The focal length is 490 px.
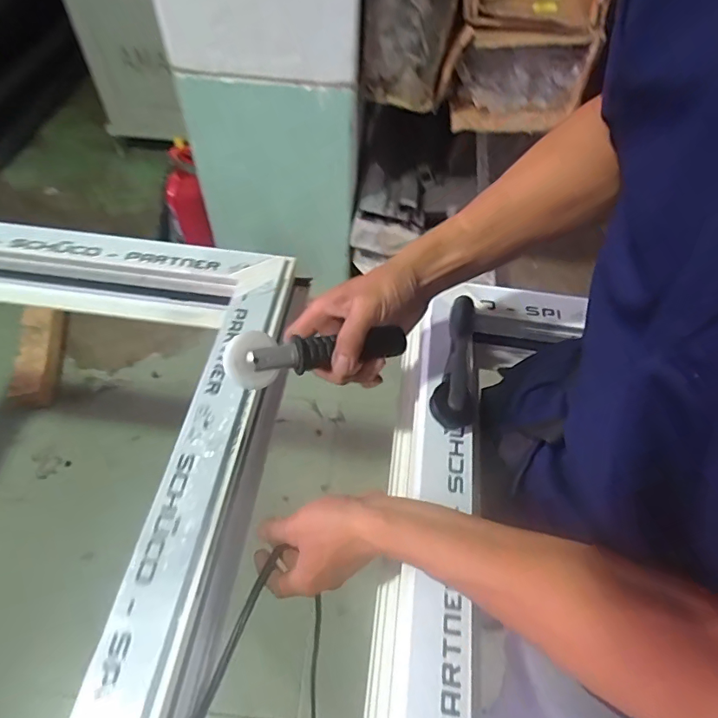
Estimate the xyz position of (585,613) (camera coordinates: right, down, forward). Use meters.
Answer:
(0.134, 0.151, 0.289)

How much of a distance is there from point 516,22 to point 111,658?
132.5 cm

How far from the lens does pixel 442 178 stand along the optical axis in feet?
5.062

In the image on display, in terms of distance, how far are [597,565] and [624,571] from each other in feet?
0.049

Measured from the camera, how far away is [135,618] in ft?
1.260

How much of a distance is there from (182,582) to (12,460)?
1285 millimetres

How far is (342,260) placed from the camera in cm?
161.9

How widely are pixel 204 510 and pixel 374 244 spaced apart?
1200mm

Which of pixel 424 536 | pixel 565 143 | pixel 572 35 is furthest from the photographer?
pixel 572 35

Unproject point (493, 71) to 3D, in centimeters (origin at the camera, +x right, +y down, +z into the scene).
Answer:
(32.4, -69.0, 117.0)

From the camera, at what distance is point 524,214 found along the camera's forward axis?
419mm

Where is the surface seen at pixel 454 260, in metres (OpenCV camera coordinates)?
(0.085, -0.088, 0.434)

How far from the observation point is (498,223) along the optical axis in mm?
421

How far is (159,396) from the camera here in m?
1.591

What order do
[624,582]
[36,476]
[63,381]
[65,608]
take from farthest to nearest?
[63,381] > [36,476] > [65,608] > [624,582]

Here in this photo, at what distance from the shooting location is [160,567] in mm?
407

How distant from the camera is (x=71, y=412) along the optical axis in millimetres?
1513

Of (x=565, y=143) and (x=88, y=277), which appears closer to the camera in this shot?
(x=565, y=143)

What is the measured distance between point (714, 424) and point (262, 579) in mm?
385

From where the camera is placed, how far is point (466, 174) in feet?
5.141

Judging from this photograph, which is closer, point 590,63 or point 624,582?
point 624,582

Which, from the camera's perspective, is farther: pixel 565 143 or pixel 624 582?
pixel 565 143

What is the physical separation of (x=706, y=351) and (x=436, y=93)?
46.77 inches
